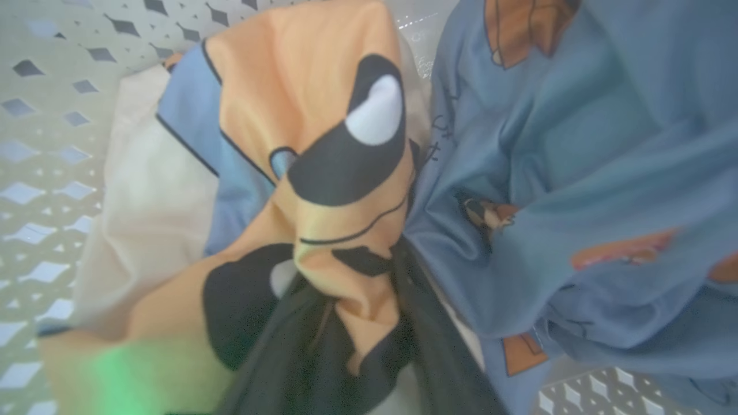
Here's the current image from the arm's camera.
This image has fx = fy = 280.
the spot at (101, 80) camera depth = 10 cm
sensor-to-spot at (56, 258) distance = 10 cm
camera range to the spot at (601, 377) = 12 cm
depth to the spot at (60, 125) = 9 cm
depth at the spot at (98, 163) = 11 cm
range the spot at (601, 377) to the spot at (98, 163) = 23 cm
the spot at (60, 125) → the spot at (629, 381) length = 24 cm
